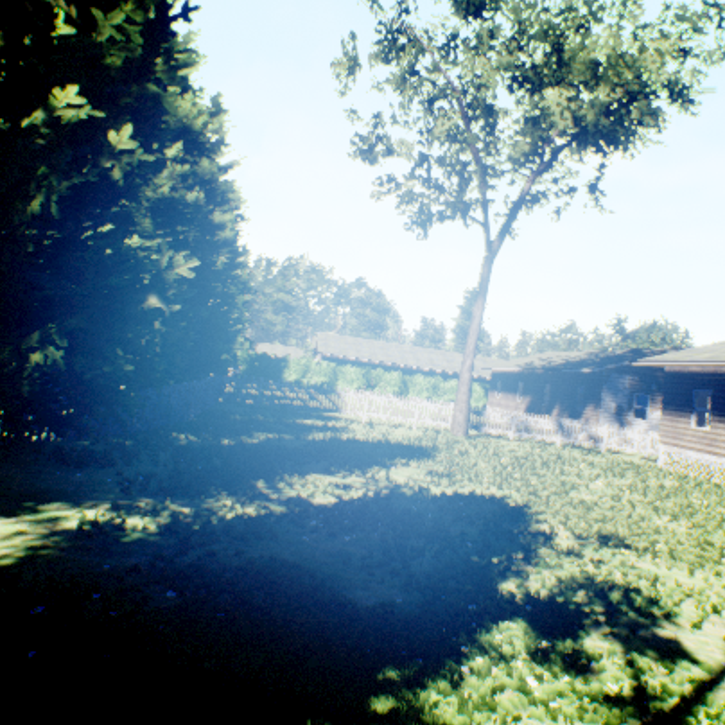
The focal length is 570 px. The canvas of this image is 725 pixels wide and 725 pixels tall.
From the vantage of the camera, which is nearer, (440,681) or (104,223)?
(440,681)

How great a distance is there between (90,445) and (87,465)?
2074 mm

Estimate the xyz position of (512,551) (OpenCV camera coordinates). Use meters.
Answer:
(2.15, 2.64, 8.27)

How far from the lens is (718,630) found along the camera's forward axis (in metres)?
6.37

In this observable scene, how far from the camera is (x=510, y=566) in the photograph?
7423 mm

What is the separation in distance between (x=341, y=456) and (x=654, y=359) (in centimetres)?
1591

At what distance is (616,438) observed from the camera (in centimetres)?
2883

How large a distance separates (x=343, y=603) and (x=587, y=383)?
3227cm

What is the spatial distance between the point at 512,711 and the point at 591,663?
1223 millimetres

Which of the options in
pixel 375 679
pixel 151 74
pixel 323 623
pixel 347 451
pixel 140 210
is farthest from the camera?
pixel 347 451

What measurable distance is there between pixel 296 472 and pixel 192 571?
5397 mm

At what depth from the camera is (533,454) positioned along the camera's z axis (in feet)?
72.3

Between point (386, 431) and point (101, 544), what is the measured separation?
17461mm

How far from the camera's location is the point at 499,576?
7157 mm

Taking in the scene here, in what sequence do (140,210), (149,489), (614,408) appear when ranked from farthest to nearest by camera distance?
1. (614,408)
2. (140,210)
3. (149,489)

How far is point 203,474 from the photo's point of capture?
34.5ft

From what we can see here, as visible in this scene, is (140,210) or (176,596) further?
(140,210)

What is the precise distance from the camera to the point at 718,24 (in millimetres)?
23761

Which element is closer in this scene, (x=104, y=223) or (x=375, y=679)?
(x=375, y=679)

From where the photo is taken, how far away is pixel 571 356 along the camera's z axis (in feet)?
142

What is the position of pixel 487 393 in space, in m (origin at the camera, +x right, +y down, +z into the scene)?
(12.06, 2.85, 54.50)

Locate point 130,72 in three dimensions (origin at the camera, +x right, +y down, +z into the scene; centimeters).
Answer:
(-318, -401, 787)

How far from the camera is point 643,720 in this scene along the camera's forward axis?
13.8 feet
